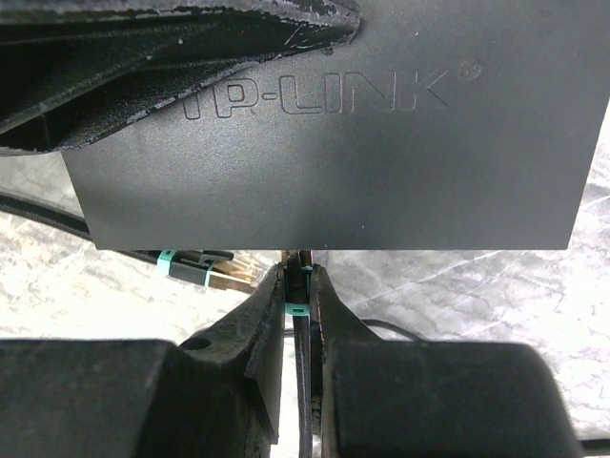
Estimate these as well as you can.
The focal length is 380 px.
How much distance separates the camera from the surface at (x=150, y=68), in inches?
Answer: 3.3 in
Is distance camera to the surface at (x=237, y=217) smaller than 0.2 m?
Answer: yes
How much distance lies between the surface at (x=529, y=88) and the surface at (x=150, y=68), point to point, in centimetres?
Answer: 9.3 cm
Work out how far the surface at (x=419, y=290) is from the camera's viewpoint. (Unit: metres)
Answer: 0.156 m
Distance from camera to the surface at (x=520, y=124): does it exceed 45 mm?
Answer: yes
